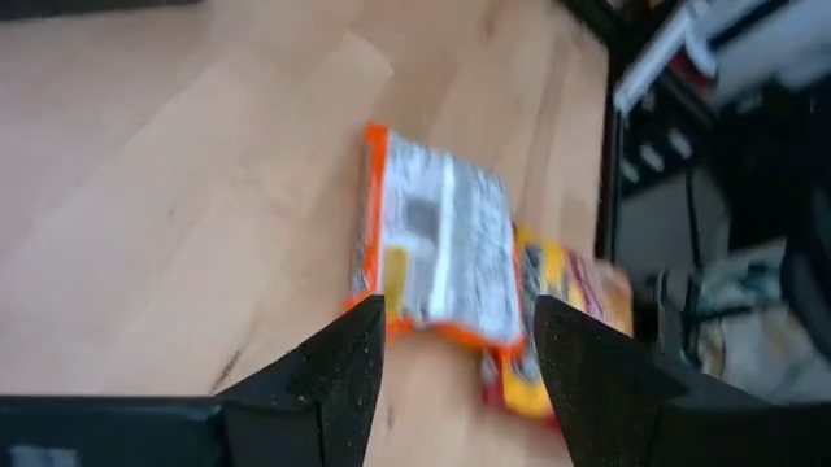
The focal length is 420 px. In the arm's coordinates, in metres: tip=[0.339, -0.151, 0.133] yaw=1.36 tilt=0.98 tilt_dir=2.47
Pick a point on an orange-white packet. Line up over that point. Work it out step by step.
Orange-white packet: pixel (434, 257)
Going straight down, the gripper lands at: (288, 382)
Offset right in the image: about 0.059 m
Offset up in the image: about 0.068 m
Image right, in the arm's axes = (cos(yaw), sin(yaw)) = (cos(1.36), sin(1.36)) = (0.209, 0.978)
Image up, in the arm's axes = (-sin(yaw), cos(yaw)) = (-0.978, 0.209)
Move = offset right * image right + offset up * image up = 0.059 * (0.209, 0.978) + 0.068 * (-0.978, 0.209) = (-0.054, 0.072) m
Goal = tip + move = (0.339, -0.151) + (-0.054, 0.072) = (0.285, -0.079) m
Distance to move = sqrt((-0.054)^2 + 0.072^2) = 0.090 m
Lined up before moving (within 0.02 m)? 0.090 >= 0.02, so no
